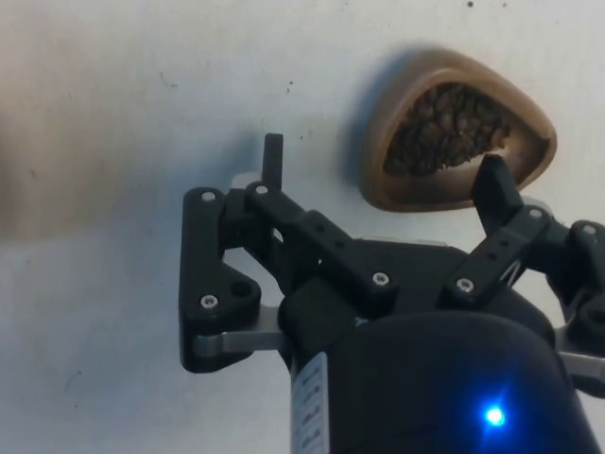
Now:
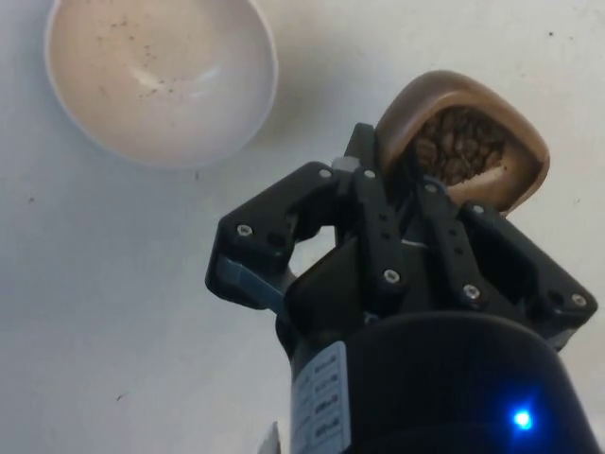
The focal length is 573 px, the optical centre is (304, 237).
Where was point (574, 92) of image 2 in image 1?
[523, 84]
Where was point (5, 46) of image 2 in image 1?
out of view
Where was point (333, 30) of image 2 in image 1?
[113, 60]
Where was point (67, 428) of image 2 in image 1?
out of view
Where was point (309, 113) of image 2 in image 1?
[125, 181]
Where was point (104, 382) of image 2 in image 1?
out of view
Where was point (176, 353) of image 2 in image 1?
out of view
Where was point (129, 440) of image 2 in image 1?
out of view
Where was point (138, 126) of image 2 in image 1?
out of view
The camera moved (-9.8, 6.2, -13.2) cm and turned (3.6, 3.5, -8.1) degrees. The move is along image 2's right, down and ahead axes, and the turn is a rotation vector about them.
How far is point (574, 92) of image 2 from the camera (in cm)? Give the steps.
Match in image 1: (523, 84)
Lens distortion: small
With the camera's turn undone = (523, 84) rotated by (-3.6, -3.5, 8.1) degrees = (497, 153)
Disparity in x = 497 - 574 = -77 px
Pixels from centre = 497 - 304 = 193 px
Depth = (focal length × move right - pixels from centre × move ahead) / disparity = (573 × (-9.8) - 193 × (-13.2)) / (-77) = (-5615.4 - (-2547.6)) / (-77) = -3067.8 / (-77) = 39.8 cm
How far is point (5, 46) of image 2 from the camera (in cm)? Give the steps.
Match in image 1: out of view, so can't triangulate
Estimated depth ≈ 34.1 cm
